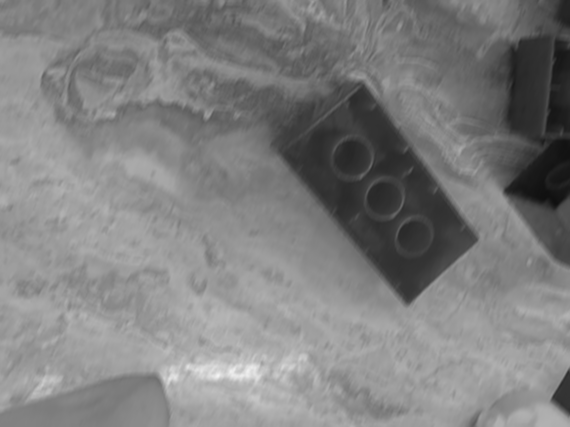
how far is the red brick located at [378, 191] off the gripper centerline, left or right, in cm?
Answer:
Right by 0.1 cm
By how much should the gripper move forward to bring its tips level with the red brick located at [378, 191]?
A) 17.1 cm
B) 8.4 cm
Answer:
B)
